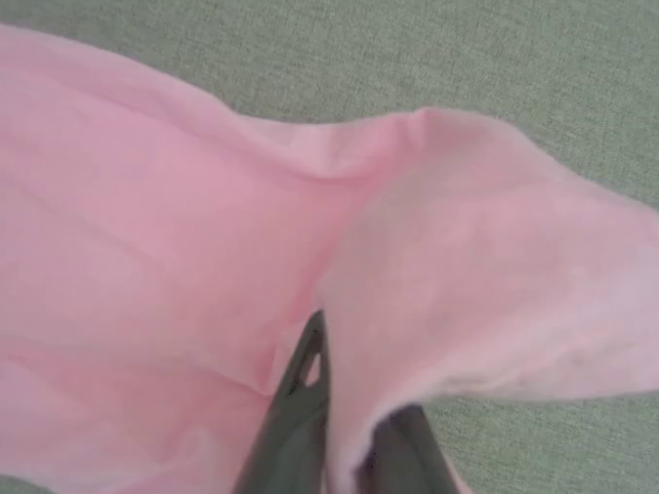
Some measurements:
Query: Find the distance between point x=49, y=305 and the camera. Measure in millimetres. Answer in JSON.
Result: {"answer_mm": 156}
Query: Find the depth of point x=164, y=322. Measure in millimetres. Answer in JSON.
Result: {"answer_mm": 159}
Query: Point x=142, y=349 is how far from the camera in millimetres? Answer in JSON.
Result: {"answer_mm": 158}
